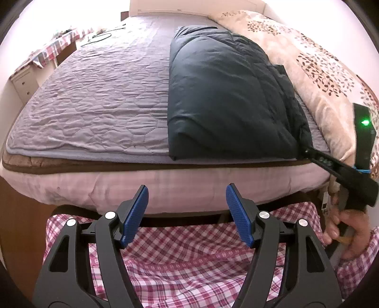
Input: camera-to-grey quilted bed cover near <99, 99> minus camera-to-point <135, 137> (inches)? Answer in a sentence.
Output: The difference in camera distance, the grey quilted bed cover near <99, 99> minus point <135, 137>, is 1.4 inches.
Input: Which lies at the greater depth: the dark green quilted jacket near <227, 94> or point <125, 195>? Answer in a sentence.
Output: Of the dark green quilted jacket near <227, 94> and point <125, 195>, the one farther from the camera is point <125, 195>.
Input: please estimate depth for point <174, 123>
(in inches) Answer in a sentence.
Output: From where the picture was taken, point <174, 123> is about 6.7 inches away.
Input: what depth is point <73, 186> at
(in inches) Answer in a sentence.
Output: From the viewpoint of this photo, point <73, 186> is 7.1 inches away.
